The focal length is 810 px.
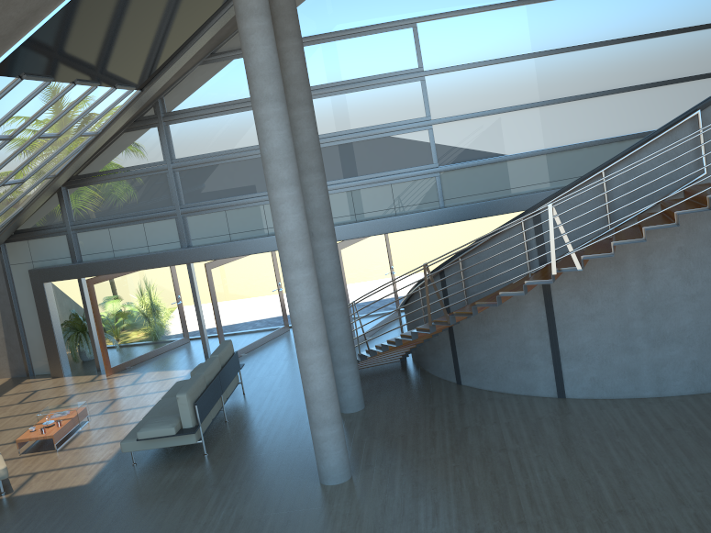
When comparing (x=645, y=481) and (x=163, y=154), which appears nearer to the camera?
(x=645, y=481)

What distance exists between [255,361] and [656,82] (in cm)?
912

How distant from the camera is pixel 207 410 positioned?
1137cm

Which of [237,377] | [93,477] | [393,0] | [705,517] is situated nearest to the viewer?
[705,517]

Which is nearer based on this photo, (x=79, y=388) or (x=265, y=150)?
(x=265, y=150)

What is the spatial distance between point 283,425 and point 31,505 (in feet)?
11.2

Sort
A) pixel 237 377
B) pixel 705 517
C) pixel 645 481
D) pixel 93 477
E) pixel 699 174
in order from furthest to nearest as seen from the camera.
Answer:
pixel 237 377
pixel 93 477
pixel 699 174
pixel 645 481
pixel 705 517

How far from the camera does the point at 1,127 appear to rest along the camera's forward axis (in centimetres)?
1070

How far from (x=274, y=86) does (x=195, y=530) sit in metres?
4.87

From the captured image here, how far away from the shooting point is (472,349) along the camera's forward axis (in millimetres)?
11734

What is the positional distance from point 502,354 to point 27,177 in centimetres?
843

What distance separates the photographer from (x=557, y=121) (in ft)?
49.4

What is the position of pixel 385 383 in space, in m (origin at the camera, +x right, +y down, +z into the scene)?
(0.47, 1.82, 12.81)

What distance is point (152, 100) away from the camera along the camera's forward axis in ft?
49.8

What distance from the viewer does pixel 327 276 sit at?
11.4 metres

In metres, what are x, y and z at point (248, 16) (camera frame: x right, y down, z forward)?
(-1.14, -2.67, 8.58)

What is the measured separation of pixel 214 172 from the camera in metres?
15.4

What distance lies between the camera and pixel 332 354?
1164cm

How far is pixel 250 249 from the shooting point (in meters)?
15.3

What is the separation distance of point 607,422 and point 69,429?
8021 millimetres

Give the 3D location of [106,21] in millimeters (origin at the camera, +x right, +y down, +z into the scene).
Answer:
(-3068, -3022, 9917)

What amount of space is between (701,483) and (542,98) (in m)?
8.63

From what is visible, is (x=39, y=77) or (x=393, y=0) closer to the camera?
(x=39, y=77)
